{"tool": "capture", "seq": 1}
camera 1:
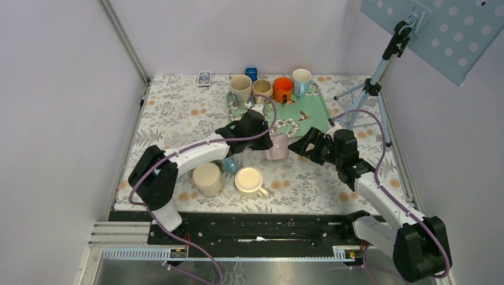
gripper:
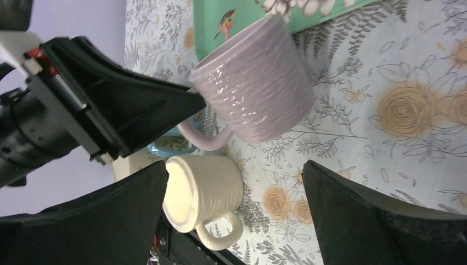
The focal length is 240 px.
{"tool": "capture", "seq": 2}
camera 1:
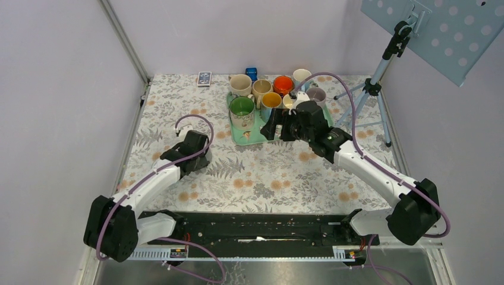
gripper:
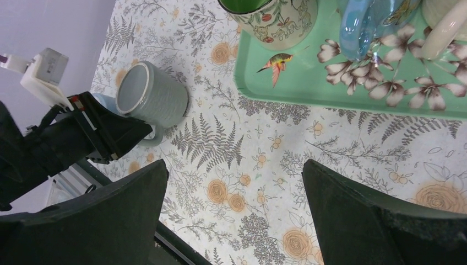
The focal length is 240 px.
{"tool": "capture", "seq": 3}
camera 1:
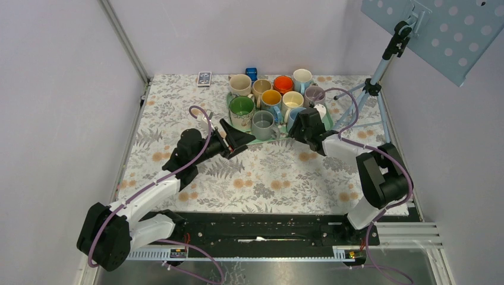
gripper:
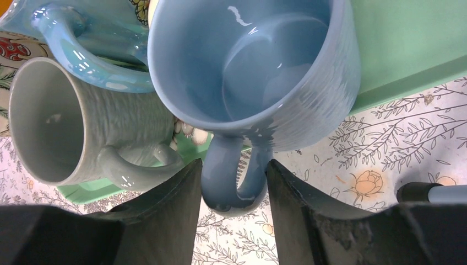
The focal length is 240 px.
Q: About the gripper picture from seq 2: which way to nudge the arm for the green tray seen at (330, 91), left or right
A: Right for the green tray seen at (330, 91).
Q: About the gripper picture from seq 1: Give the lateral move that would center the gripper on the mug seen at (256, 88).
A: Approximately 1.7 centimeters right.
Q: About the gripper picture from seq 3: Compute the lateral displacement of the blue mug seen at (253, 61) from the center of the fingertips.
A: 1.3 centimeters right to line up with the blue mug seen at (253, 61).
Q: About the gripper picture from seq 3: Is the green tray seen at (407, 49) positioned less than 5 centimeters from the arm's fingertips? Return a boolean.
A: false
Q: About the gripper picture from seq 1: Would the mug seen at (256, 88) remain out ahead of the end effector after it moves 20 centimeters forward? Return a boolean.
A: false
